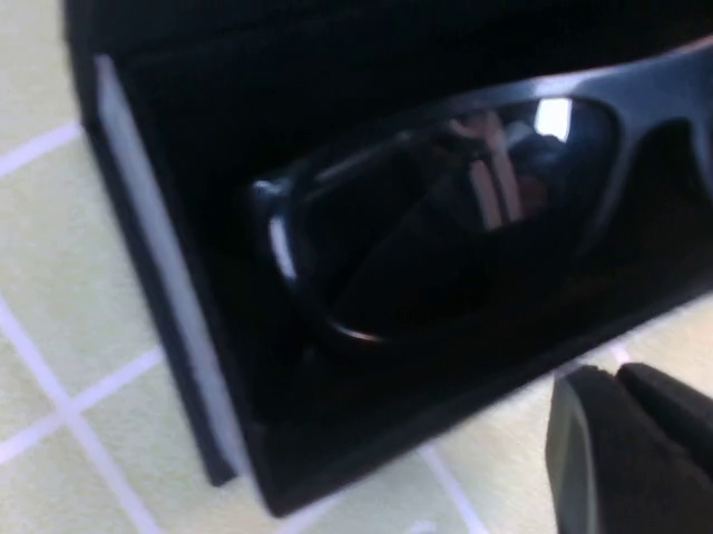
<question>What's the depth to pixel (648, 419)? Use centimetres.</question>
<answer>9.0</answer>
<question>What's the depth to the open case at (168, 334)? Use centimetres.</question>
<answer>12.2</answer>
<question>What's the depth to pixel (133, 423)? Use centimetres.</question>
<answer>12.1</answer>
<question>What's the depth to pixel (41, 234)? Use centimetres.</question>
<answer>11.9</answer>
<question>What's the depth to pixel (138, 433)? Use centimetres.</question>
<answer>12.1</answer>
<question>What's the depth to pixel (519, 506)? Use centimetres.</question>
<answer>14.1</answer>
